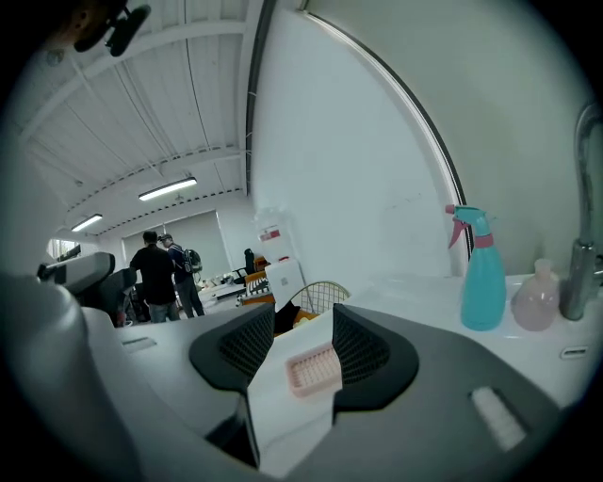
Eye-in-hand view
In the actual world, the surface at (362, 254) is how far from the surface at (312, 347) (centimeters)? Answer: 36.0 cm
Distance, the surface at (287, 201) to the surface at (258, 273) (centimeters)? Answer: 226.2 cm
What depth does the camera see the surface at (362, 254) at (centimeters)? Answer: 49.7 cm
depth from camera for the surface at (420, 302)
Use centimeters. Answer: 25.4 cm
